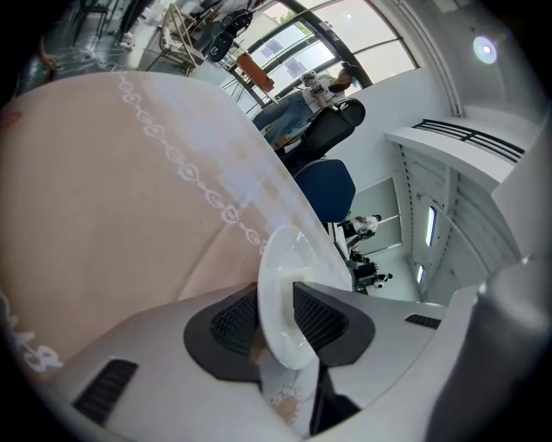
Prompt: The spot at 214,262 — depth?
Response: 3.1 in

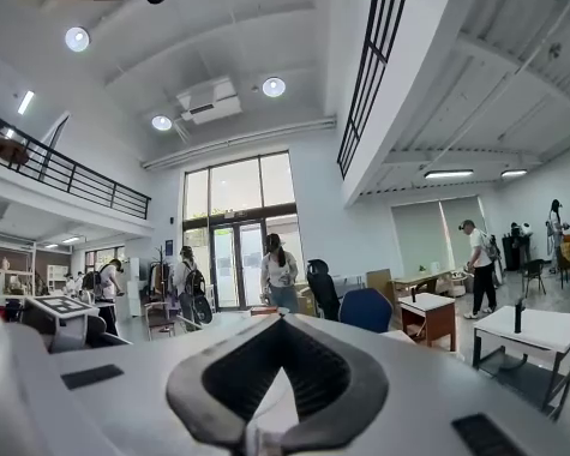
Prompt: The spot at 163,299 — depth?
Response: 138.9 in

